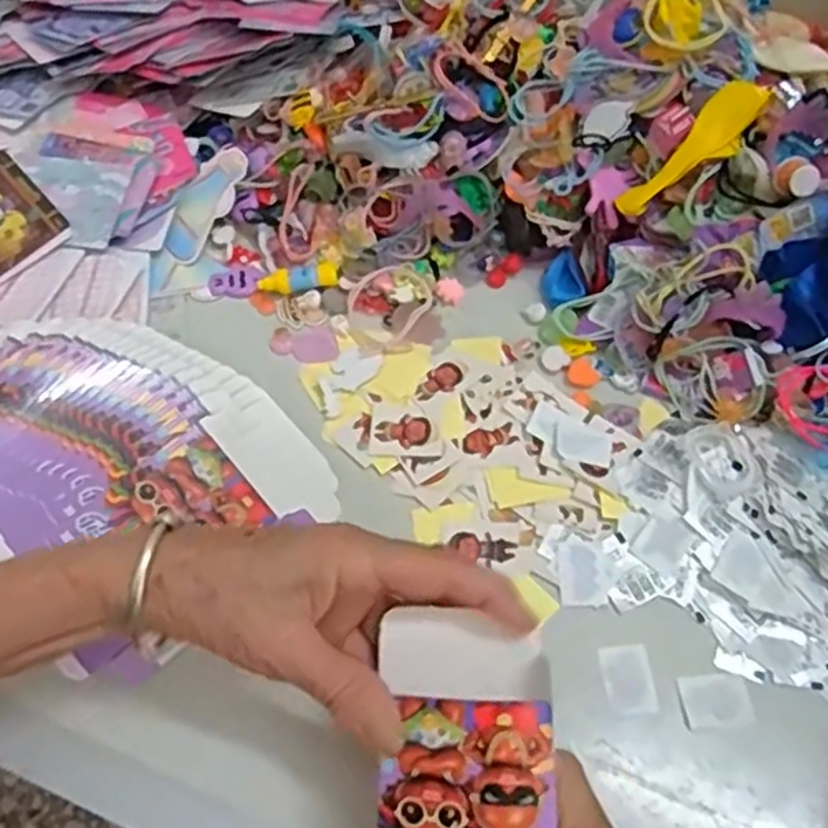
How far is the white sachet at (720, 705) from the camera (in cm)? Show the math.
Edges: (680, 702), (751, 702)
True size ≈ 3.3 cm
Apparent size = 751 - 680 = 71 px
Focal length ≈ 790 px
Distance = focal length * true size / apparent size = 790 * 3.3 / 71 = 36.7 cm
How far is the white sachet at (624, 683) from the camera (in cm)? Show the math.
Edges: (620, 645), (636, 714)
True size ≈ 3.4 cm
Apparent size = sqrt((636 - 620)^2 + (714 - 645)^2) = 71 px
Distance = focal length * true size / apparent size = 790 * 3.4 / 71 = 37.8 cm
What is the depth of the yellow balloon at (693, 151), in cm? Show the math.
Edges: (759, 85), (635, 218)
True size ≈ 10.4 cm
Apparent size = sqrt((759 - 635)^2 + (218 - 85)^2) = 182 px
Distance = focal length * true size / apparent size = 790 * 10.4 / 182 = 45.1 cm
